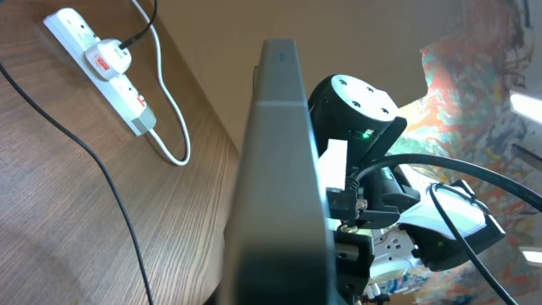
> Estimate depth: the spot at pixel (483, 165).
roughly 2.775 meters
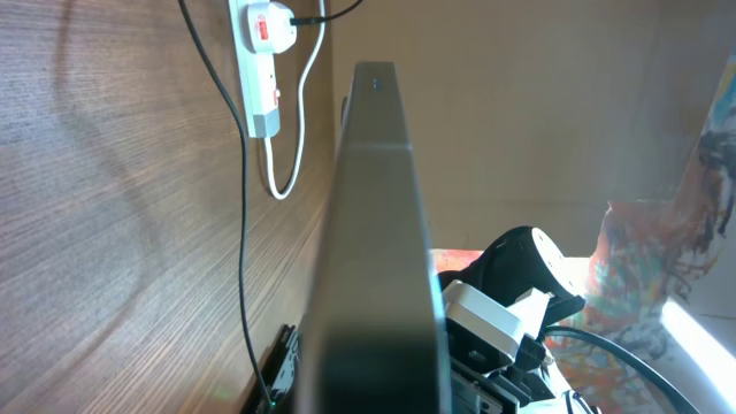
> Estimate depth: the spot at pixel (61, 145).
roughly 0.221 meters
